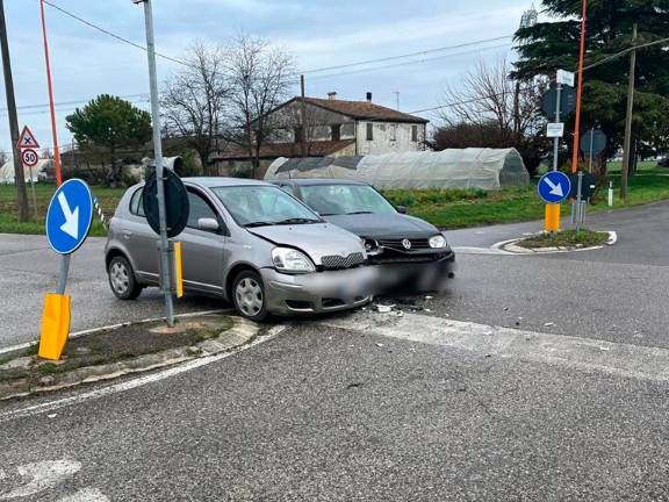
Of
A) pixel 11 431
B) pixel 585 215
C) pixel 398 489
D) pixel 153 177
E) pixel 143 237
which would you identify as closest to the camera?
pixel 398 489

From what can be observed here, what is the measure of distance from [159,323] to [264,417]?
2736 mm

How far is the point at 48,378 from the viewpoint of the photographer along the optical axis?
4.90 meters

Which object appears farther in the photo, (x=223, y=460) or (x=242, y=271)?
(x=242, y=271)

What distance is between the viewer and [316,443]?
3.86 m

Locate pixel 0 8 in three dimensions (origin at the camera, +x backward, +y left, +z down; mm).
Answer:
(-21411, 11499, -8346)

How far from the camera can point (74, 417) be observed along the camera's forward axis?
4.30 meters

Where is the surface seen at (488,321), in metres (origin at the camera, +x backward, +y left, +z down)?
(-7.01, -1.65, 0.76)

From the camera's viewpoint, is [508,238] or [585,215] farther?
[585,215]

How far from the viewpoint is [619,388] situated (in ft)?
15.9

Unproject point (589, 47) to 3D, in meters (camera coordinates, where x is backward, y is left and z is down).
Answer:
(-43.18, -16.74, -13.42)

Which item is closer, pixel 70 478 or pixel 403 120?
pixel 70 478

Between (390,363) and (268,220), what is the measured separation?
2702mm

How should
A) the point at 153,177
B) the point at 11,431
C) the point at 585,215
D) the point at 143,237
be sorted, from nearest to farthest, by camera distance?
the point at 11,431 < the point at 153,177 < the point at 143,237 < the point at 585,215

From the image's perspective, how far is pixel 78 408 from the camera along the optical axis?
4.47 metres

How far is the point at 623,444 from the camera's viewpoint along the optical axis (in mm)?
3867

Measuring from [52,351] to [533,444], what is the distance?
3858 mm

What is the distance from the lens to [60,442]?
154 inches

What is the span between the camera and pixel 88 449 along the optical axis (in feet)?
12.5

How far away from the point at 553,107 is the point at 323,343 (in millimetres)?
9986

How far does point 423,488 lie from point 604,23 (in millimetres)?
45938

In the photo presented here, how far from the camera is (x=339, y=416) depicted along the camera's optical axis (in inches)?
169

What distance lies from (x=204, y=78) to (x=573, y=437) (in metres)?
44.4
